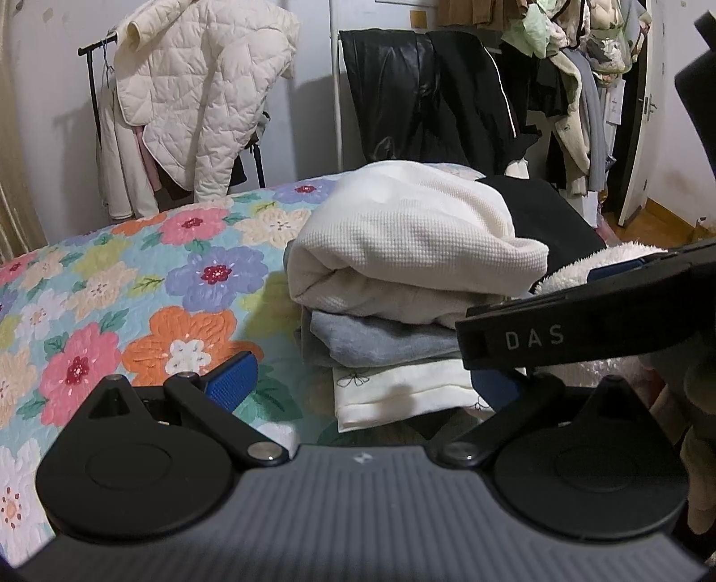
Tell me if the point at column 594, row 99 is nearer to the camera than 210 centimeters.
yes
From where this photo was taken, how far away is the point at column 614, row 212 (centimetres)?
Maybe 200.6 centimeters.
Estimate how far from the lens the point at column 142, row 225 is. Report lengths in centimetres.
Roughly 66.5 centimeters.
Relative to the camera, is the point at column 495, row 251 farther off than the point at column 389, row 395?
no
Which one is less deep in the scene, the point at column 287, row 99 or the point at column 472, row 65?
Looks like the point at column 472, row 65.
